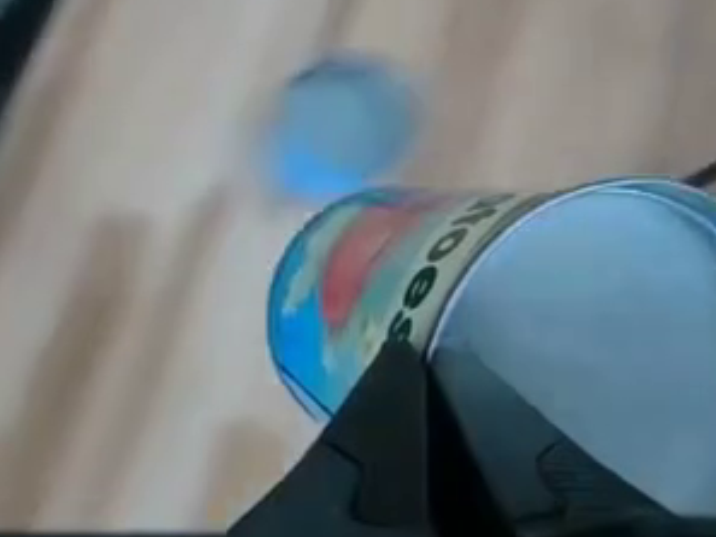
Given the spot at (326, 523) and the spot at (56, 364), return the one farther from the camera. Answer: spot at (56, 364)
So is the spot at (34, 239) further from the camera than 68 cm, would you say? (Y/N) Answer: N.
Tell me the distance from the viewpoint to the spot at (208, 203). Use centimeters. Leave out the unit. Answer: 38.8
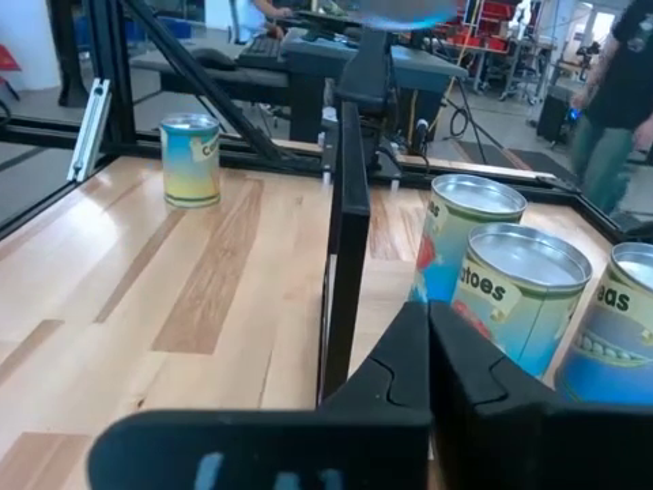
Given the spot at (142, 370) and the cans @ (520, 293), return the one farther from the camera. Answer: spot at (142, 370)
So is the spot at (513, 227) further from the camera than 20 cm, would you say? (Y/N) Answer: Y.
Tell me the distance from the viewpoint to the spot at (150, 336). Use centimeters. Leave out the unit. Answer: 36.5
